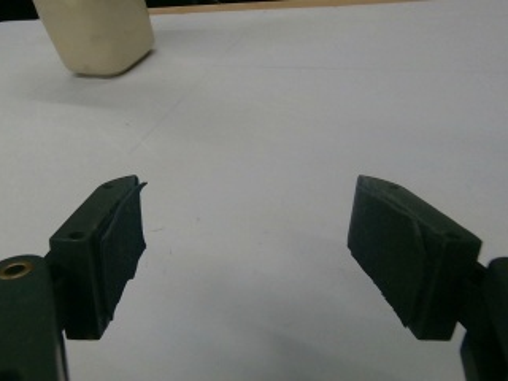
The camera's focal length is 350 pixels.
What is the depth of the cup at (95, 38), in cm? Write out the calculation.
Physical span ≈ 9.6 cm
Edges: (51, 38), (153, 38)
Span in the image = 153 - 51 = 102 px
Distance = focal length * physical span / span in the image = 350 * 9.6 / 102 = 32.9 cm
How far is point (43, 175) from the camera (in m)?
0.24
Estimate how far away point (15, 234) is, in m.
0.20
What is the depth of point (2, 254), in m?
0.19
